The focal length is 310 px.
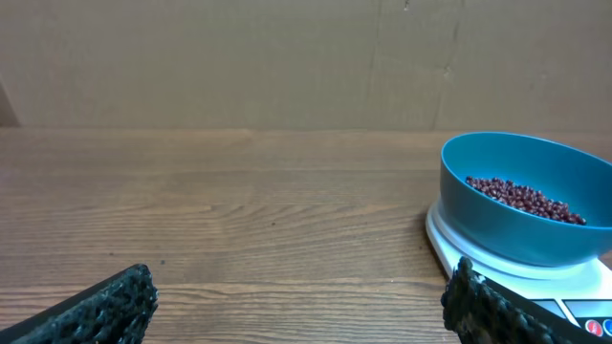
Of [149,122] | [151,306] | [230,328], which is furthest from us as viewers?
[149,122]

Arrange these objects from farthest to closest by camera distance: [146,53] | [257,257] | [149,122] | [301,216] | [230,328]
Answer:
[149,122]
[146,53]
[301,216]
[257,257]
[230,328]

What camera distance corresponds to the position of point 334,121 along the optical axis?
0.618 metres

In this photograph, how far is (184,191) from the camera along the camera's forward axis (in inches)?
16.62

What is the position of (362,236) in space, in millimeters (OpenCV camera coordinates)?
(63, 72, 355)

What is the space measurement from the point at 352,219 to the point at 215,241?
162 millimetres

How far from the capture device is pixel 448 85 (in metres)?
0.594

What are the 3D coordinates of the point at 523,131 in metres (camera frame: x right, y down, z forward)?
(0.454, -0.088, 0.647)

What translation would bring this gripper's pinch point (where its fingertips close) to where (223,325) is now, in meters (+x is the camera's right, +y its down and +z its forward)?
(-0.070, 0.093, 0.162)

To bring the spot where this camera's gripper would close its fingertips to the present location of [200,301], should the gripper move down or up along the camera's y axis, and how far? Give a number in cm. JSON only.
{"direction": "down", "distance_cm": 8.1}

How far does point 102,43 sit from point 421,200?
577 mm

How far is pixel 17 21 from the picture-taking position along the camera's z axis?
504 mm

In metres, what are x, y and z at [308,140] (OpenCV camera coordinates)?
(0.001, -0.059, 0.573)

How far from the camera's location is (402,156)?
531 millimetres

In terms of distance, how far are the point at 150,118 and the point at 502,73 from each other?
2.229 ft

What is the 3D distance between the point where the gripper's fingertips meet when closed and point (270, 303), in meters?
0.203

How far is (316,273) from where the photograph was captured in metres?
0.308

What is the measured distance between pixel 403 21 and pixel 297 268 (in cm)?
45.8

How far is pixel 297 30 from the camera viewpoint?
533mm

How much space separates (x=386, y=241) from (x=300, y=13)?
1.307ft

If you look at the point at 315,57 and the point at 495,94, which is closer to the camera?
the point at 315,57

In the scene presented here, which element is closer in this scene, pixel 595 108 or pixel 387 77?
pixel 387 77

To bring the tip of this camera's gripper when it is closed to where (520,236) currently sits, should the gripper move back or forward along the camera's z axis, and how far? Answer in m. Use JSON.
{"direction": "forward", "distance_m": 0.152}

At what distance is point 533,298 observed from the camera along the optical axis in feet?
0.867

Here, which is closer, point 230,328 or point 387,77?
point 230,328

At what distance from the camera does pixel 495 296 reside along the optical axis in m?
0.076

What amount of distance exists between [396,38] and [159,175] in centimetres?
45.6
